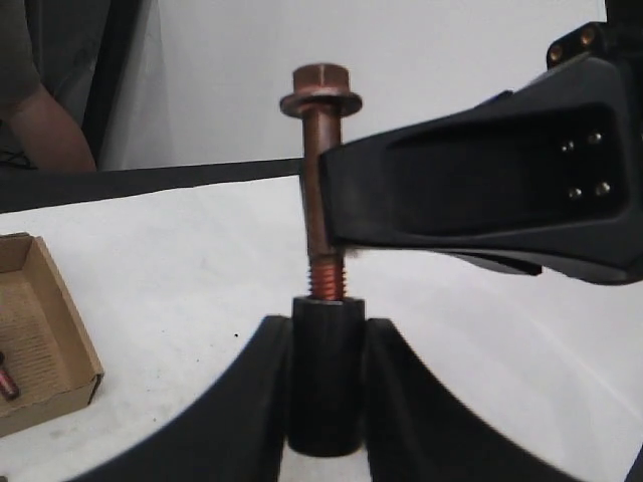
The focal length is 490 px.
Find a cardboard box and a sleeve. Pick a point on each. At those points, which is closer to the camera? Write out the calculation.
Cardboard box: at (72, 326), depth ≈ 38.8 cm
Sleeve: at (326, 360), depth ≈ 10.9 cm
Comparison: 10.9 < 38.8
Closer to the camera: sleeve
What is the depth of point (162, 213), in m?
0.591
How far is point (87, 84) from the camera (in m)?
1.508
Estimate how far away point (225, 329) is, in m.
0.496
